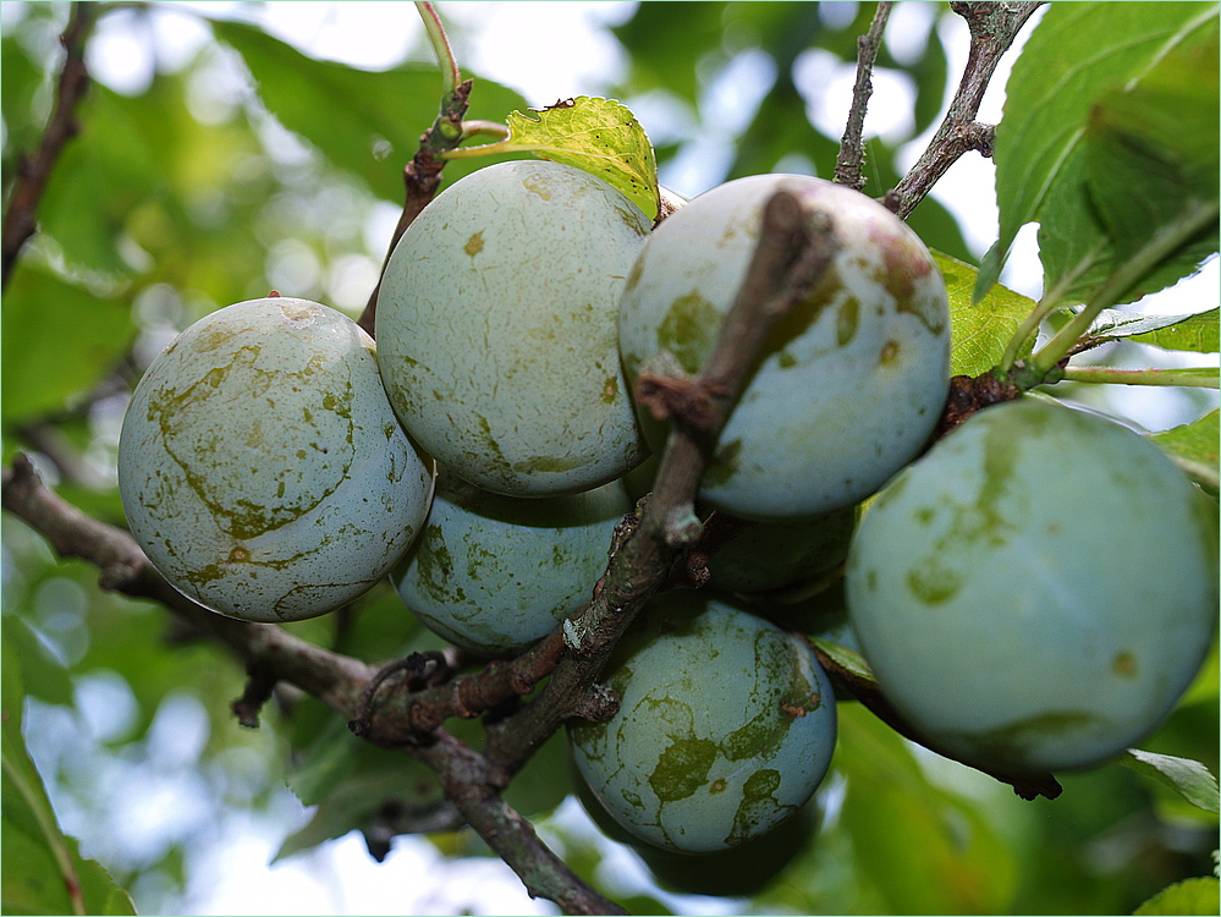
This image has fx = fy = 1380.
For this photo, is the yellowing leaf at (584, 144) or the unripe plum at (810, 358) closer to the camera? the unripe plum
width of the unripe plum at (810, 358), in meters? Round it. 0.03 m
how long is the cluster of green fruit at (560, 448)
Measure in meters. Round it. 0.11 m
Give the depth of the cluster of green fruit at (560, 448) relative to the camera. Measure in meters. Round it. 0.14 m
